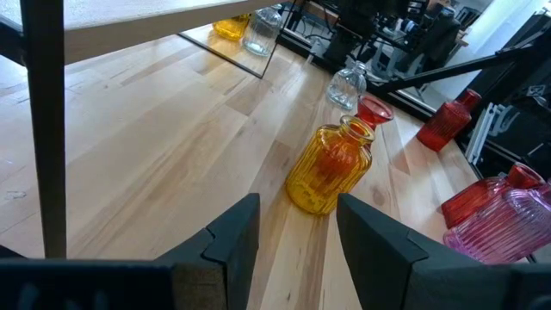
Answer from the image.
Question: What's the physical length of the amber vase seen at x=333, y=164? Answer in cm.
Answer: 10.0

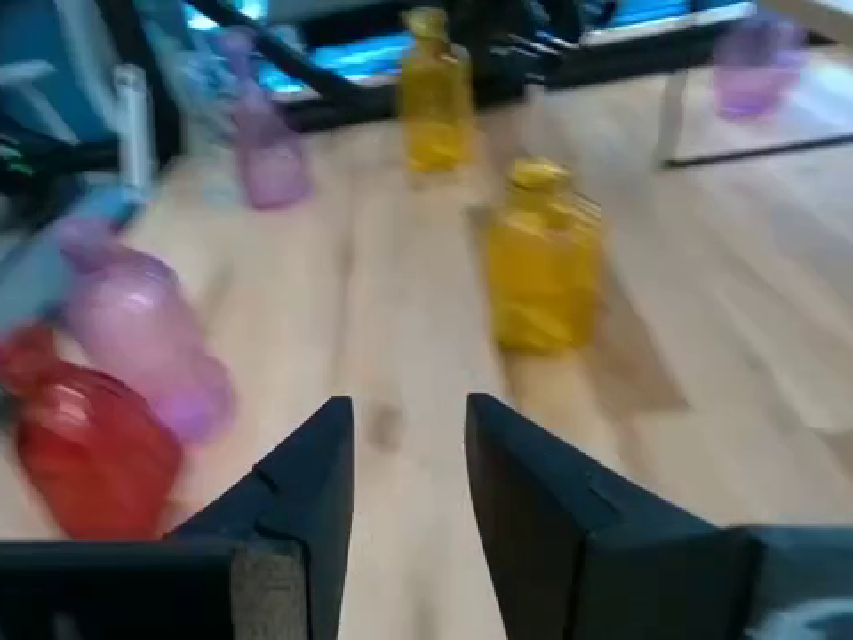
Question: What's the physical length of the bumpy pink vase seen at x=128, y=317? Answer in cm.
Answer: 13.2

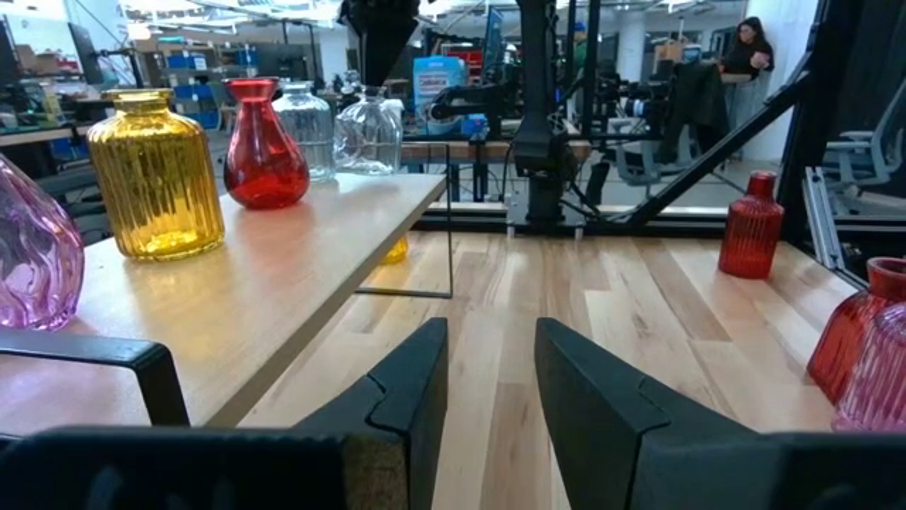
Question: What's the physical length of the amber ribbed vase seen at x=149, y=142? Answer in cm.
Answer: 9.6

